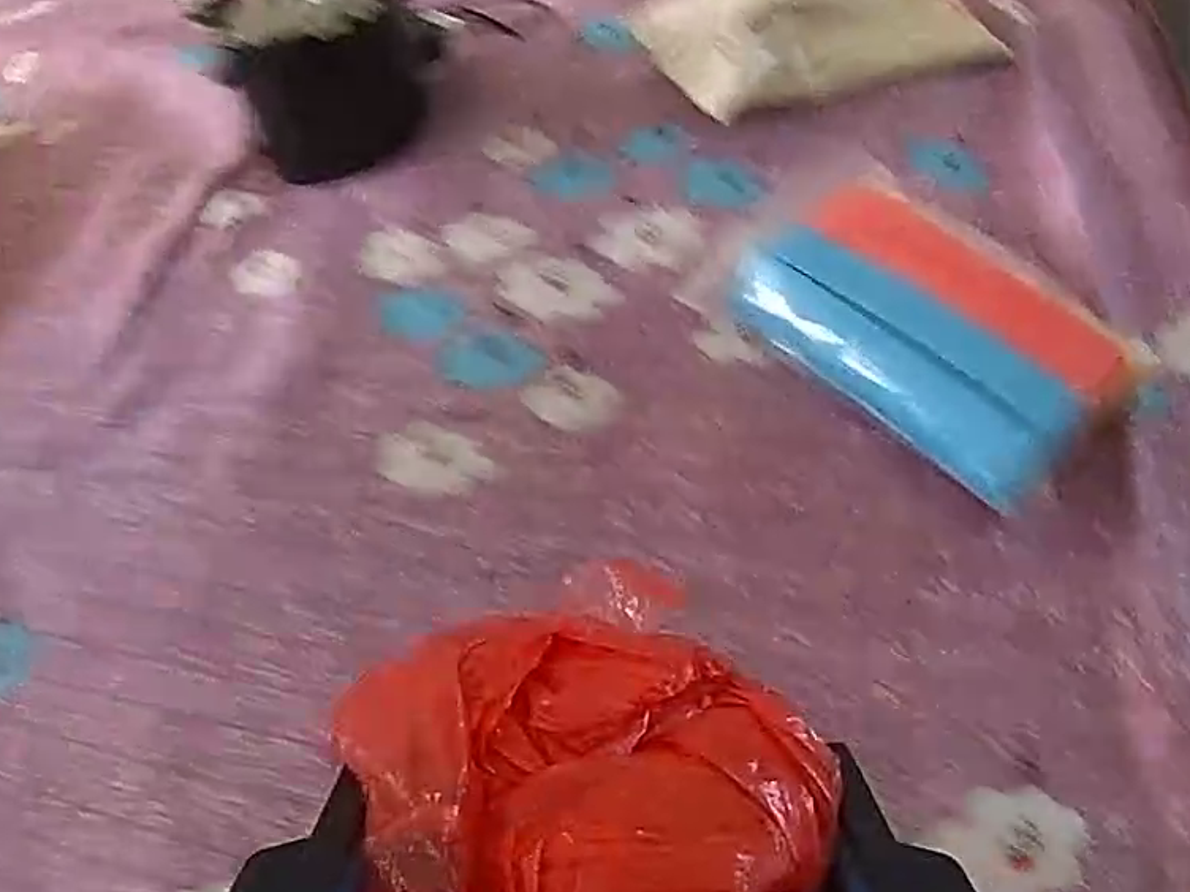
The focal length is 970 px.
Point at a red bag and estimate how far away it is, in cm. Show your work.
Pixel: (587, 785)
Endpoints: (358, 776), (835, 800)
Size in pixels = sqrt((835 - 358)^2 + (800 - 776)^2) = 478 px
Real size ≈ 5.2 cm
Depth = focal length * real size / size in pixels = 970 * 5.2 / 478 = 10.6 cm
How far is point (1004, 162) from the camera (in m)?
0.24
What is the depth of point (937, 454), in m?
0.18
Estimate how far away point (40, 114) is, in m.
0.35
